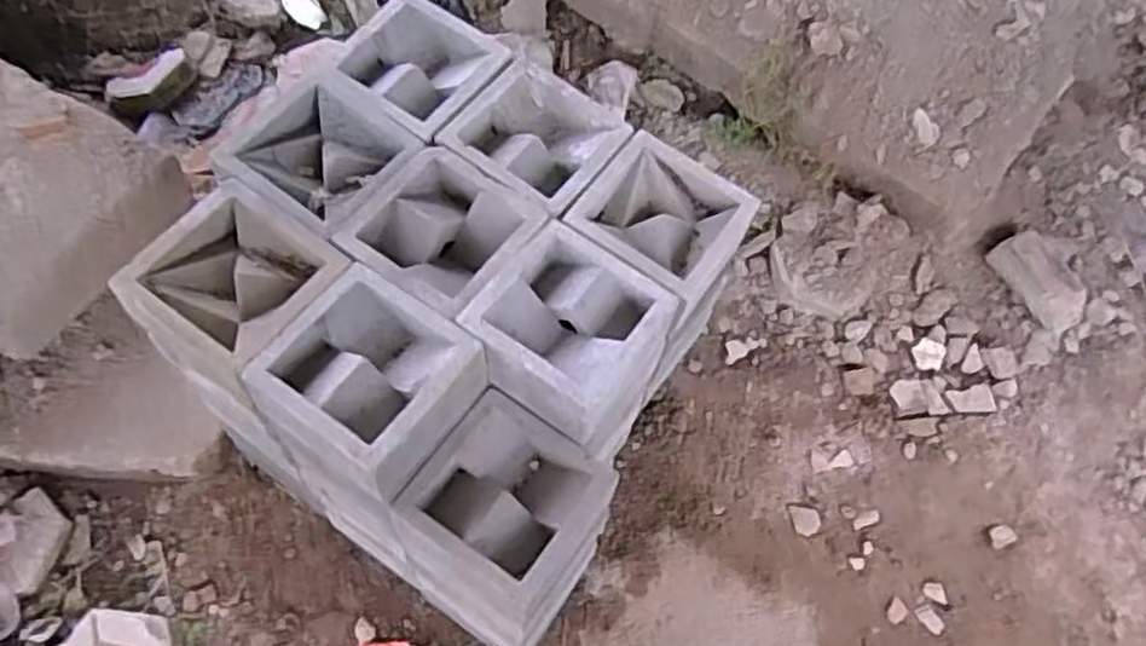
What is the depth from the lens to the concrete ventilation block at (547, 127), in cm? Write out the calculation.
Edge pixels: (476, 97), (597, 175)
True span across the view ≈ 19.8 cm
Span in the image = √((597 - 476)² + (175 - 97)²) = 144 px
Focal length ≈ 850 px
Depth = focal length × true span / span in the image = 850 × 19.8 / 144 = 116.9 cm
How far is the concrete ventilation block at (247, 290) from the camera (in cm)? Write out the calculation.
Edge pixels: (275, 212), (170, 361)
True span across the view ≈ 22.3 cm
Span in the image = √((275 - 170)² + (361 - 212)²) = 182 px
Depth = focal length × true span / span in the image = 850 × 22.3 / 182 = 104.1 cm
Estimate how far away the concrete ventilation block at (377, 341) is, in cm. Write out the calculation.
Edge pixels: (410, 296), (284, 448)
True span across the view ≈ 23.2 cm
Span in the image = √((410 - 284)² + (448 - 296)²) = 197 px
Depth = focal length × true span / span in the image = 850 × 23.2 / 197 = 100.1 cm
